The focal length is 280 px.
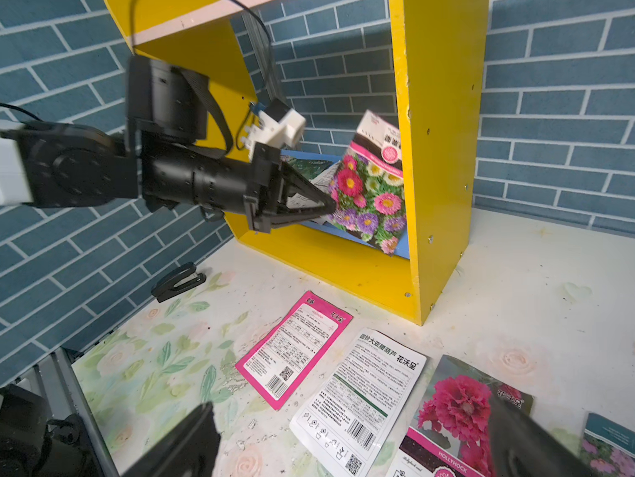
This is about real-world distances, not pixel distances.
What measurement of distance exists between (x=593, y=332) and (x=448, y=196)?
10.28 inches

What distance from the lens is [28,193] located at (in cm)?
25.9

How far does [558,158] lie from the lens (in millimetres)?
471

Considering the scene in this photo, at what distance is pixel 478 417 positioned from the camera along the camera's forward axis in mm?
309

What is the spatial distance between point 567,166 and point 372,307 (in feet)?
1.383

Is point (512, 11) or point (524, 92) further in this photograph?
point (524, 92)

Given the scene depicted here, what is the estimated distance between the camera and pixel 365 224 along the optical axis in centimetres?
39.0

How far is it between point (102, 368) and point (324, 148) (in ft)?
2.316

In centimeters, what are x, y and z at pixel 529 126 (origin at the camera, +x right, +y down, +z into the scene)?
(38.4, -18.8, 47.9)

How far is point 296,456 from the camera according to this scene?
0.343 metres

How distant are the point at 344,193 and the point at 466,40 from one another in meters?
0.207

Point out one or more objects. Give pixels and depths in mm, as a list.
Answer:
- black stapler (179, 280): 638 mm
- seed bag (369, 190): 367 mm

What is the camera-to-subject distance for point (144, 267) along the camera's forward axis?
71.0cm

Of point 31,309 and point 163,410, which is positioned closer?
point 163,410

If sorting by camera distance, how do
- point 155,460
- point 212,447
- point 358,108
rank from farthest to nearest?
point 358,108 → point 212,447 → point 155,460

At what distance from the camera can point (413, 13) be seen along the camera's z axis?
0.212 metres

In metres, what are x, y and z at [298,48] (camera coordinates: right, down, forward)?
(-0.043, -0.440, 0.730)

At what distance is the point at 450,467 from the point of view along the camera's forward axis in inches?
11.23
